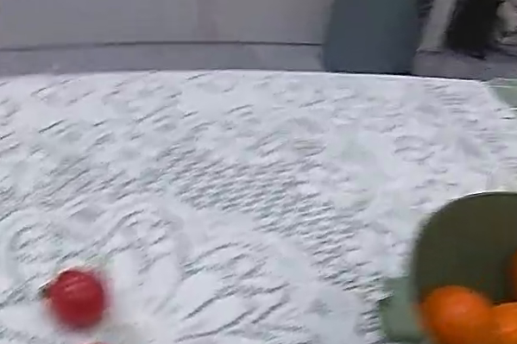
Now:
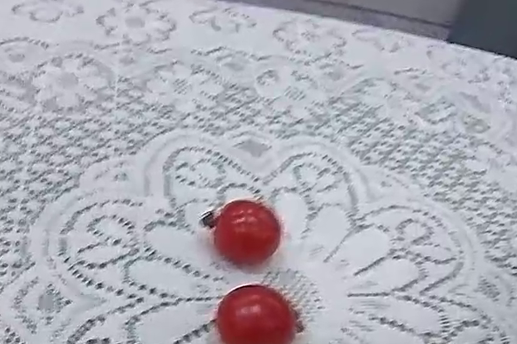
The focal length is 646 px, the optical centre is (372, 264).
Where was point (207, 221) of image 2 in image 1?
[44, 293]
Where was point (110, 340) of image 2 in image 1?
out of view
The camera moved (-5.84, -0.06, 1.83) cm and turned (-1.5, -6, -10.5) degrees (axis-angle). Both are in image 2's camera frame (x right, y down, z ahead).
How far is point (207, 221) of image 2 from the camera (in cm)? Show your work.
In image 1: (44, 293)
Lens distortion: too large to triangulate
Depth by eye ≈ 29.9 cm
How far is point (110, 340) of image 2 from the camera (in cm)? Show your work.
In image 1: out of view, so can't triangulate
Depth by eye ≈ 25.1 cm
